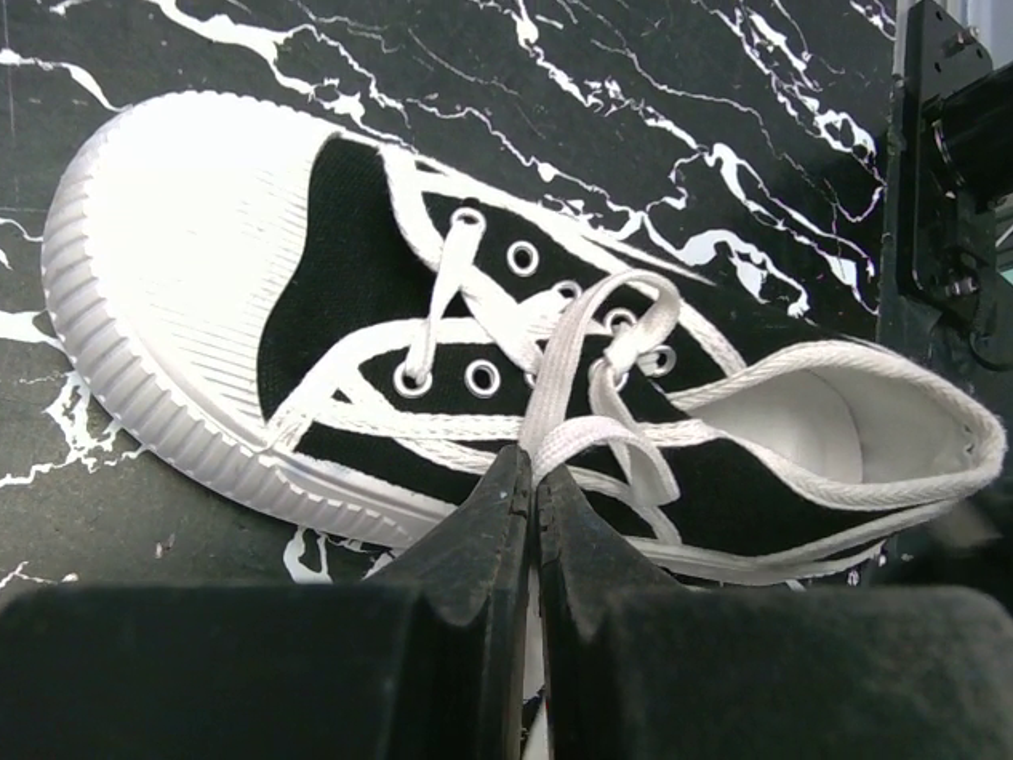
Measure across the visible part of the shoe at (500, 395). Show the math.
True size ≈ 20.9 cm
Opposite edges: (48, 219), (877, 542)
Size in pixels = √((877 - 48)² + (542 - 219)²) = 890 px
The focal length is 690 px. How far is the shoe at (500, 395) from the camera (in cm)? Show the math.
Depth = focal length · true size / size in pixels = 690 · 20.9 / 890 = 16.2 cm
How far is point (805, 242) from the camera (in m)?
0.304
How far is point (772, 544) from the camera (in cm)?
18.2
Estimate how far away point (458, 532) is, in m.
0.097
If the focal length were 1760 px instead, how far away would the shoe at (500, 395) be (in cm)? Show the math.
Depth = focal length · true size / size in pixels = 1760 · 20.9 / 890 = 41.3 cm
